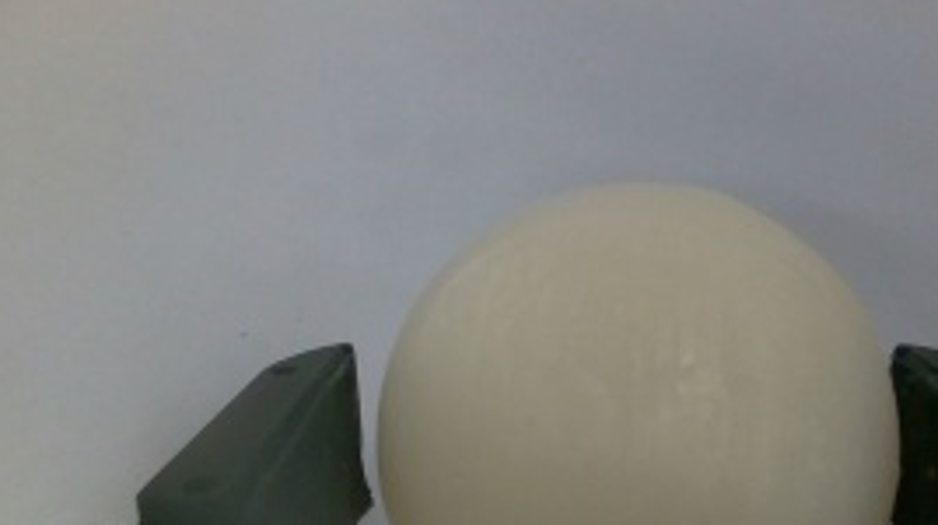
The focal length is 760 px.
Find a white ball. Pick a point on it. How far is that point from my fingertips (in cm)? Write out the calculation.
Where the fingertips would meet: at (614, 401), depth ≈ 11.2 cm
White ball: at (635, 439), depth ≈ 7.5 cm
Ahead = object depth - fingertip depth = 7.5 - 11.2 = -3.7 cm
Right of the fingertips ≈ -0.1 cm
Down from the fingertips ≈ 0.1 cm
Straight-line distance = √(ahead² + right² + down²) = √((-3.7)² + (-0.1)² + 0.1²) = 3.7 cm
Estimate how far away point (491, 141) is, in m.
0.14
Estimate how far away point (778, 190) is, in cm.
13.5
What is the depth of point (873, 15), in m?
0.14
